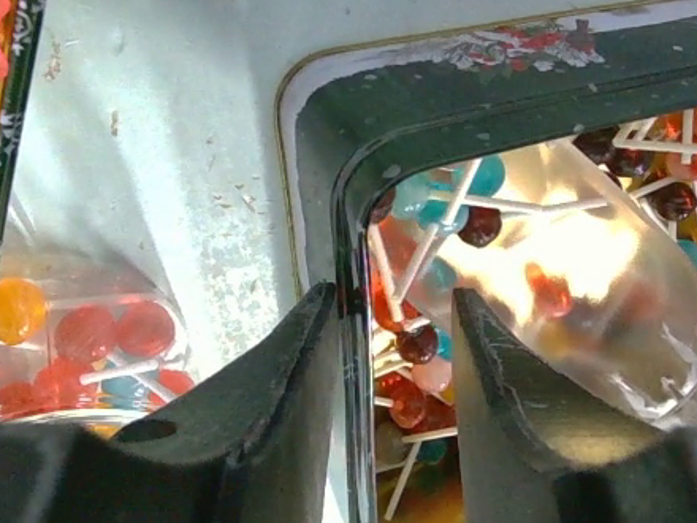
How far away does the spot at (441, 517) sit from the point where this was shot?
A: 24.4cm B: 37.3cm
A
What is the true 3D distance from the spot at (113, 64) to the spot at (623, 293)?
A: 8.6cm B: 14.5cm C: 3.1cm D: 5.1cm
B
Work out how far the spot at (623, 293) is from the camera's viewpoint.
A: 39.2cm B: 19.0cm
B
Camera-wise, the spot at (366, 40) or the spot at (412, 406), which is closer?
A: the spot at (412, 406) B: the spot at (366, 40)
B
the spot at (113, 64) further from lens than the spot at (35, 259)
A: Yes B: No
B
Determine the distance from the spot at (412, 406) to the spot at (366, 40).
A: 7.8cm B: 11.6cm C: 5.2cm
B
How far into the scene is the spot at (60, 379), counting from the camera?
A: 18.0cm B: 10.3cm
A
